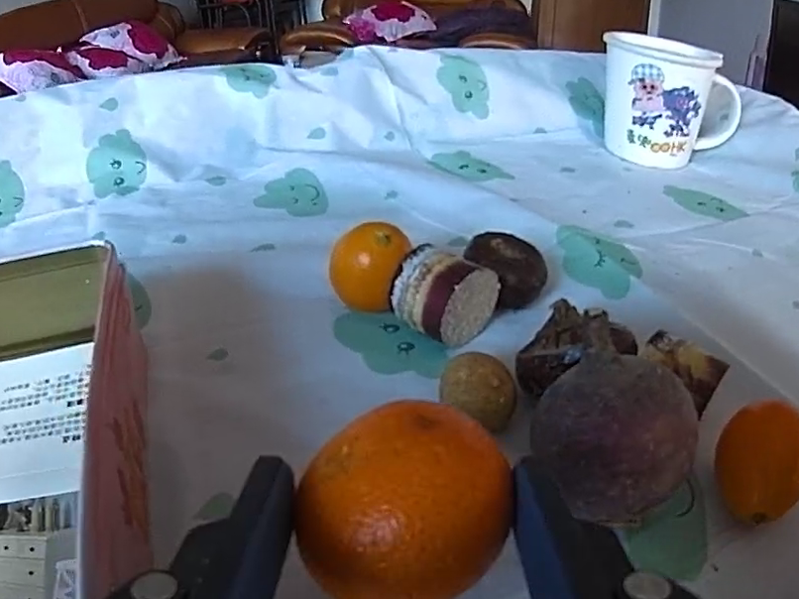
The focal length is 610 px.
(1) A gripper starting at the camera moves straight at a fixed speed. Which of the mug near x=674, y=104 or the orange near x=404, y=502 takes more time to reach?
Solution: The mug.
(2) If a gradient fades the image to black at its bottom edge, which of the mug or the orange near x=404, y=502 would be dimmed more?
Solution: The orange.
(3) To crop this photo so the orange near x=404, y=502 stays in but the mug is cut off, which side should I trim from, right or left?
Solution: Right.
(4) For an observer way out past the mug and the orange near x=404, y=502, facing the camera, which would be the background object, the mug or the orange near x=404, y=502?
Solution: The orange.
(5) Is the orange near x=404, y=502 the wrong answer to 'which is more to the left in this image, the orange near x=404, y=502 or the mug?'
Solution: No.
